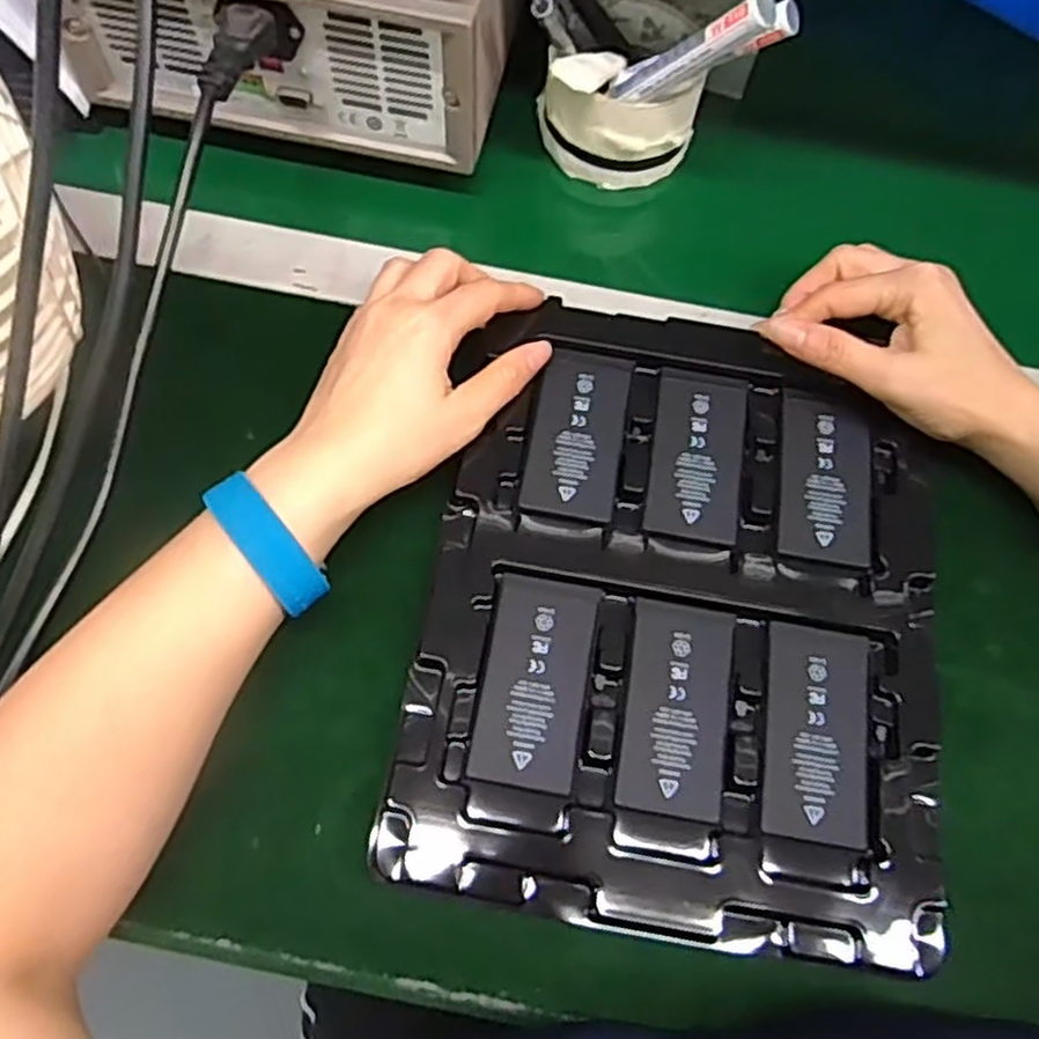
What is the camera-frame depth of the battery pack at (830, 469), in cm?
39.4
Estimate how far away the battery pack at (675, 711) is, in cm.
35.3
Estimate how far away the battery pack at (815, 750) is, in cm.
35.1
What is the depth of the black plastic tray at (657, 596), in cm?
37.2
